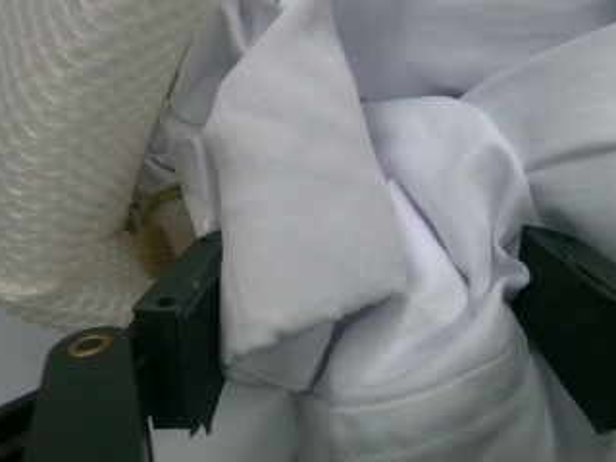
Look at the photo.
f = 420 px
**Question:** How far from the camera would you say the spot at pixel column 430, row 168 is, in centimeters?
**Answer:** 9 centimeters.

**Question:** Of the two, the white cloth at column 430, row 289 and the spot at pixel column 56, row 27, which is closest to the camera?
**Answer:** The white cloth at column 430, row 289 is closer to the camera.

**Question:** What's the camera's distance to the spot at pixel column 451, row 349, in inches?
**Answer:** About 3 inches.

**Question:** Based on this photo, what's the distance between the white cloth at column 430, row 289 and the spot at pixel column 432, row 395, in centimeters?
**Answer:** Roughly 2 centimeters in a straight line.

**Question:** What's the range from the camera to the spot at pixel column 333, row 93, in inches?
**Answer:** Roughly 3 inches from the viewpoint.

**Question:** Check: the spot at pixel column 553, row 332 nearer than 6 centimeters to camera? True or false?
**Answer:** False.

